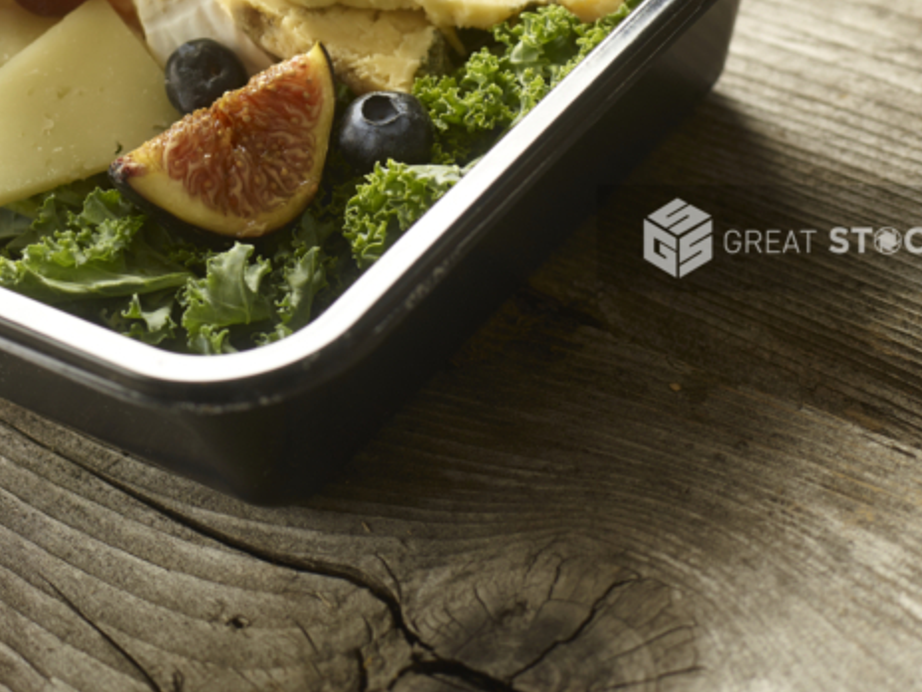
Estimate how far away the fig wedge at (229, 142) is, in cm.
55.5
